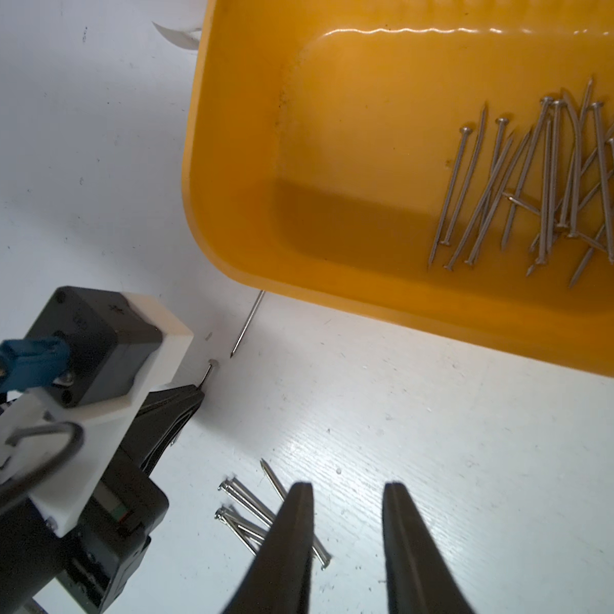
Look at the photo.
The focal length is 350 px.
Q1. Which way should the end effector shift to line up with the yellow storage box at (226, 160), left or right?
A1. Left, as far as I can tell.

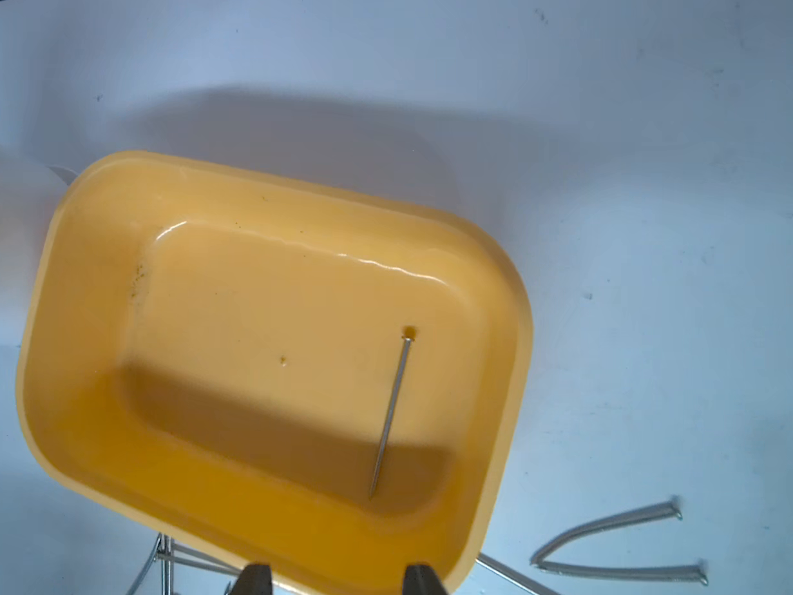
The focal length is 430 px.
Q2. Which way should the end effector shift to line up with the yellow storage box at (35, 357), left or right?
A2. Left, as far as I can tell.

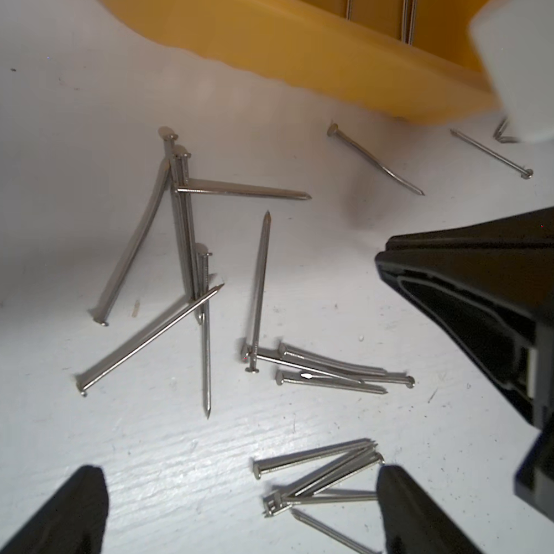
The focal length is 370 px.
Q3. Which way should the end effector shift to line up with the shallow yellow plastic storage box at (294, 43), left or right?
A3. Right, as far as I can tell.

